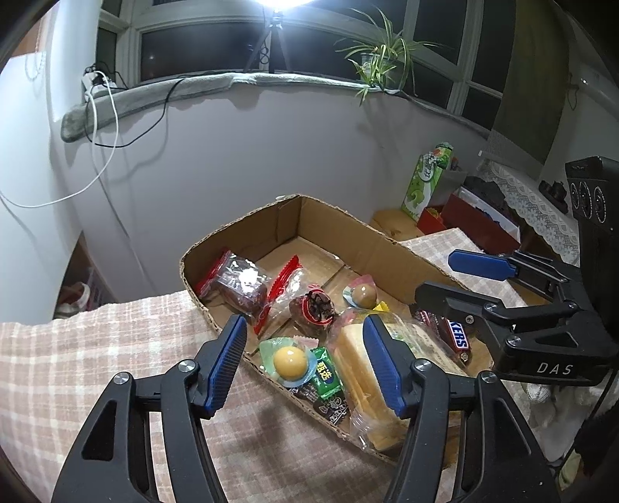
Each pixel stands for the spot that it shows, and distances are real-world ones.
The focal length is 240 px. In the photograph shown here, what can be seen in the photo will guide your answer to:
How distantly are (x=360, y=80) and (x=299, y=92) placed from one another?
0.226 m

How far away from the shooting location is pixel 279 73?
436 millimetres

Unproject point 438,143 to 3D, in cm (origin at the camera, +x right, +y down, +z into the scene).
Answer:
(48.8, -41.8, 70.4)

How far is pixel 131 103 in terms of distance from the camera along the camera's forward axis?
30.9 cm

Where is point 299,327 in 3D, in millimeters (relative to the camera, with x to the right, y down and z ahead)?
(-5, 63, 206)

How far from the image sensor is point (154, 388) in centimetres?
6.4

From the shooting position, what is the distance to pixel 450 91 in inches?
51.63

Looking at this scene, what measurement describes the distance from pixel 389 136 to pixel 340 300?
0.605m

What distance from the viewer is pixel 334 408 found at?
0.153 m

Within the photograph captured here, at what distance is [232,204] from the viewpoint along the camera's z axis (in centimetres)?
58.7

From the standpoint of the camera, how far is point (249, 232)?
23.2 cm

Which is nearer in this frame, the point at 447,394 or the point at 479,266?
the point at 447,394

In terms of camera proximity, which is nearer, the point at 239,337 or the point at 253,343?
the point at 239,337

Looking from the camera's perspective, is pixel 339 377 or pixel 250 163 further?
pixel 250 163

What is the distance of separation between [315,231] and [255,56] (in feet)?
1.577

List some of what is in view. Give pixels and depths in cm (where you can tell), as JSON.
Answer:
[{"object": "dark round sweet", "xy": [315, 308], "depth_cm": 18.9}, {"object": "small green packet", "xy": [327, 373], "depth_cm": 16.4}, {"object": "yellow ball-shaped sweet", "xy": [289, 362], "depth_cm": 16.1}, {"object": "checked cloth", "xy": [77, 348]}, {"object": "open box", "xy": [364, 228], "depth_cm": 23.8}]

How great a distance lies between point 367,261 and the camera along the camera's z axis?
0.825 feet

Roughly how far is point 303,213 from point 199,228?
0.424 metres
